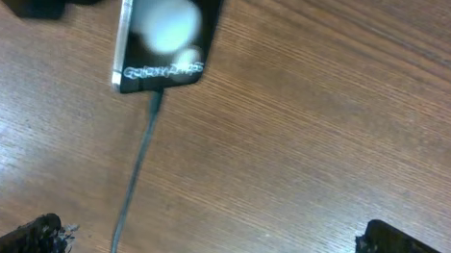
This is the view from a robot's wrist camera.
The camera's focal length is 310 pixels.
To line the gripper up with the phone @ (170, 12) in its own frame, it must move 5.2 centimeters up.
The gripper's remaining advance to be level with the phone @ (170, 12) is 12.2 centimeters.
